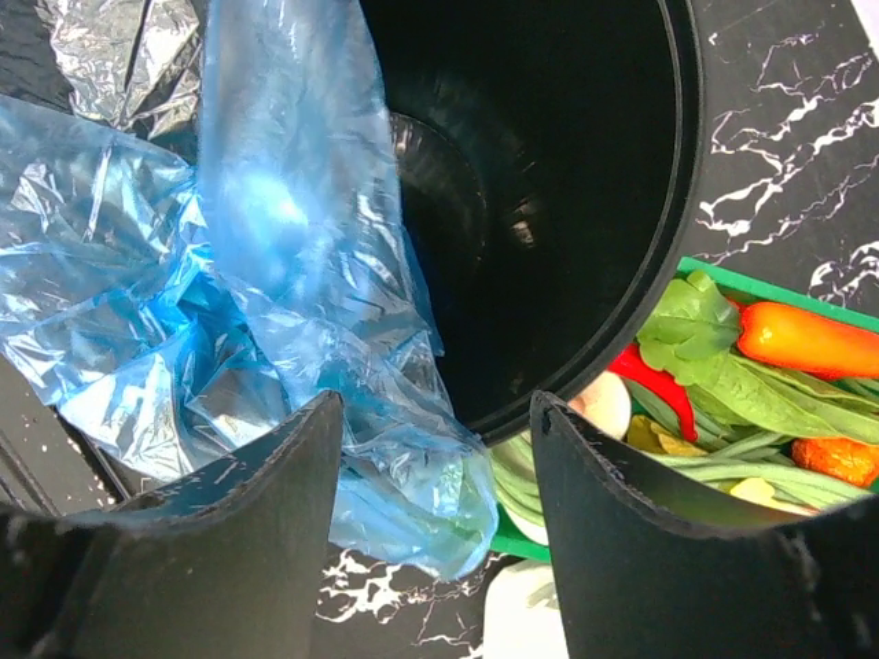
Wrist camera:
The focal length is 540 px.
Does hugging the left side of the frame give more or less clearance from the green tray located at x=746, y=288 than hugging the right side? More
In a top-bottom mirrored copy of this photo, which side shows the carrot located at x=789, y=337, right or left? Right
